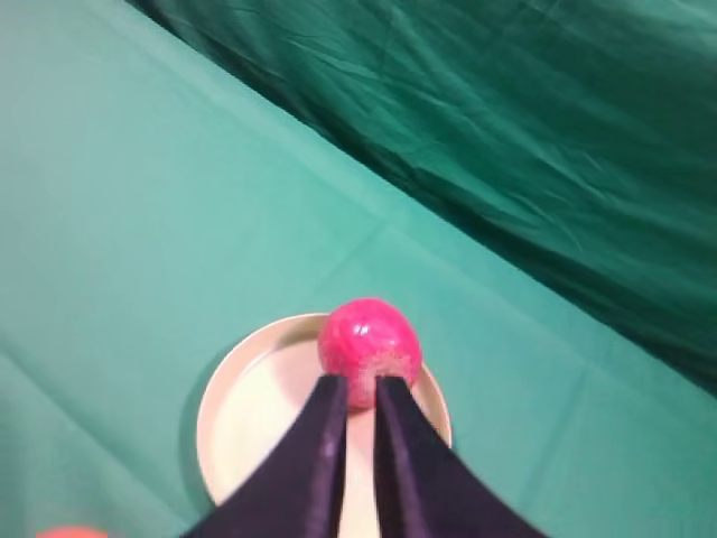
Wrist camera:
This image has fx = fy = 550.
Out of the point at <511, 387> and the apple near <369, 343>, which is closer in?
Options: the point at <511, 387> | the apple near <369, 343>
the apple near <369, 343>
